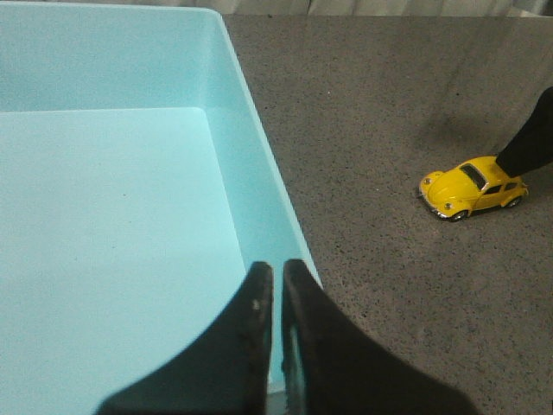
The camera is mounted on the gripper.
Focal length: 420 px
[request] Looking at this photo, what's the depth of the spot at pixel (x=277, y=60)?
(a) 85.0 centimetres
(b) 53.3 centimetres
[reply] b
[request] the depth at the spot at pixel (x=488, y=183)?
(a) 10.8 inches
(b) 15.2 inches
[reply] b
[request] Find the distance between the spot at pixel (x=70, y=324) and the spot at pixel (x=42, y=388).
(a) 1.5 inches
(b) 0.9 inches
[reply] a
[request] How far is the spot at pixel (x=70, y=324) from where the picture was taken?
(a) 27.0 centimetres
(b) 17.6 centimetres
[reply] a
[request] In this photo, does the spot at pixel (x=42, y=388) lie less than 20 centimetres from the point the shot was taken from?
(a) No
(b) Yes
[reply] a
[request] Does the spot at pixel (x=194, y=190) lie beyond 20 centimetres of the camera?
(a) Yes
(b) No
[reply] a
